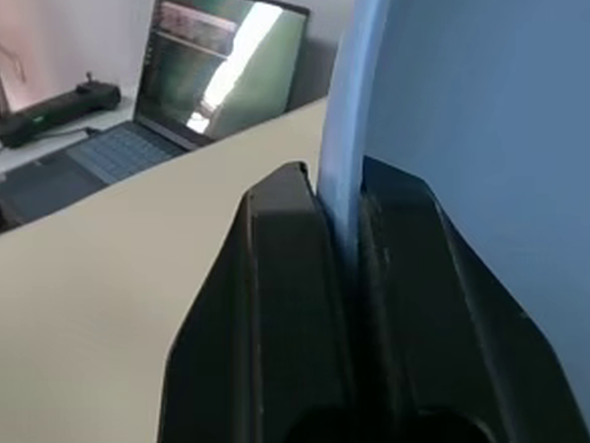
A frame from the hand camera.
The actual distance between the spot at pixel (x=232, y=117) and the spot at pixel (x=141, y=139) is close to 14.9 centimetres.
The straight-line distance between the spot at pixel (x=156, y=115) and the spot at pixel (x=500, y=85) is 93.8 centimetres.
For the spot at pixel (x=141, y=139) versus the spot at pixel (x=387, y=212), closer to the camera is the spot at pixel (x=387, y=212).
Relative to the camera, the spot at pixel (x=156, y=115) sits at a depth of 103.6 centimetres.
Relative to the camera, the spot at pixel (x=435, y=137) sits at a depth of 12.1 centimetres.
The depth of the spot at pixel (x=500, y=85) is 13.1 centimetres.
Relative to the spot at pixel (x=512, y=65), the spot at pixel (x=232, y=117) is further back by 80.3 centimetres.
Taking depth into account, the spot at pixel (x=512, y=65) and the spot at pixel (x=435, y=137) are 2.3 centimetres apart.
